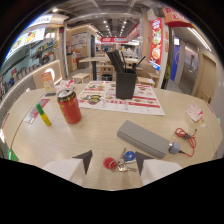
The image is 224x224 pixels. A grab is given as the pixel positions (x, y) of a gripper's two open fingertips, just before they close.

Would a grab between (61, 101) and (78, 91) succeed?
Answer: No

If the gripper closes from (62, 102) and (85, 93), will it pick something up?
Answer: No

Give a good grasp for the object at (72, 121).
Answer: [[55, 105], [79, 96]]

